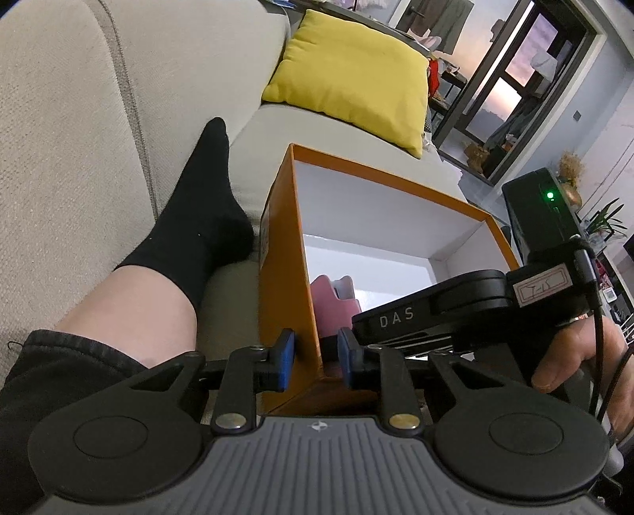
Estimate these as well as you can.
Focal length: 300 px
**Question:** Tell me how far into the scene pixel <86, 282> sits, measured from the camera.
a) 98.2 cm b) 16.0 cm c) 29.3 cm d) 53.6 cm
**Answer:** b

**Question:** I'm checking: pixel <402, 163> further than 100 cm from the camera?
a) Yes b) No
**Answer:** b

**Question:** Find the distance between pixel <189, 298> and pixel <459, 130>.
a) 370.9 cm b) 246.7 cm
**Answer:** a

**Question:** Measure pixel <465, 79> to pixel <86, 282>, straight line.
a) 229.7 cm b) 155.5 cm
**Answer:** a

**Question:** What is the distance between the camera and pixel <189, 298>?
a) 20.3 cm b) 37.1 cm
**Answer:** a

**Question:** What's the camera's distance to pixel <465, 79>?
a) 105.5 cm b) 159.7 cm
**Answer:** b

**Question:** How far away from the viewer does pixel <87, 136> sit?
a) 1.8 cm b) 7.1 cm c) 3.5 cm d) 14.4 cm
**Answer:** d

